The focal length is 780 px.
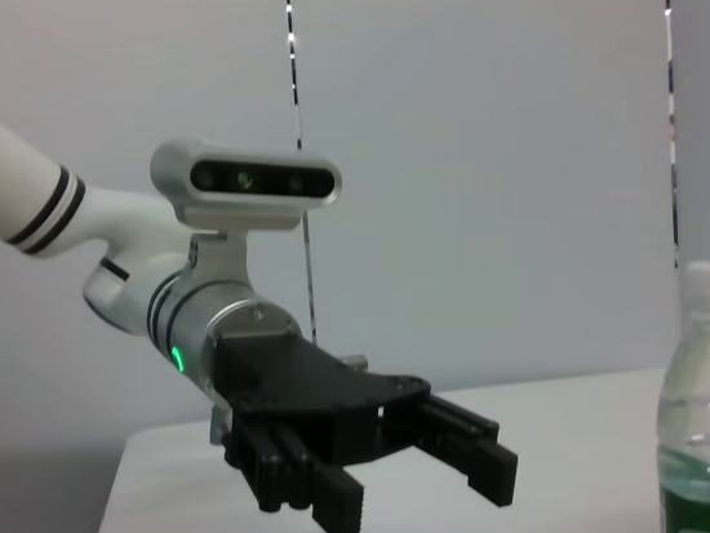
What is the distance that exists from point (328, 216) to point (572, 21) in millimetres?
331

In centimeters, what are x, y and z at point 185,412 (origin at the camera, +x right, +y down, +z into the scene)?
(-17.3, 14.8, 80.0)

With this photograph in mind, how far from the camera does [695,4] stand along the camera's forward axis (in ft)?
2.630

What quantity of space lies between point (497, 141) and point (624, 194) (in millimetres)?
154

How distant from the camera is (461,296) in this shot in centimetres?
84.1

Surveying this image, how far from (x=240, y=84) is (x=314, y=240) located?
0.572 feet

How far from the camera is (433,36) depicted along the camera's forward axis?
2.654 ft

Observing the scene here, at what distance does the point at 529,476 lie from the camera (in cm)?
58.0

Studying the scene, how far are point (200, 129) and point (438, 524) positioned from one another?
459mm

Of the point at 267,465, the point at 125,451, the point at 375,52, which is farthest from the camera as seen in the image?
the point at 375,52

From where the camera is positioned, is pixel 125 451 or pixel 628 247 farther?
pixel 628 247

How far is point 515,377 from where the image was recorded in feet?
2.812

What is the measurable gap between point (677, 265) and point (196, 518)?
1.956ft

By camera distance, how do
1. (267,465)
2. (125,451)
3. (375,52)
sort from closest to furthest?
(267,465)
(125,451)
(375,52)

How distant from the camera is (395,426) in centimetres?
34.6

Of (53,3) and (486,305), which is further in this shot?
(486,305)

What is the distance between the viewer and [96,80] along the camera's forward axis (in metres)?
0.762

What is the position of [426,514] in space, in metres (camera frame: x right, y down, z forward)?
(0.048, 0.166, 0.526)

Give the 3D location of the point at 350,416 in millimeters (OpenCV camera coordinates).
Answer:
(-2, 63, 328)

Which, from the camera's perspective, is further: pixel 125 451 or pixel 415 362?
pixel 415 362

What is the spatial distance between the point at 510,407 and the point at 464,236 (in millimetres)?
188

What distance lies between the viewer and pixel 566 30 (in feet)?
2.717

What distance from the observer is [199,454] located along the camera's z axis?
677mm
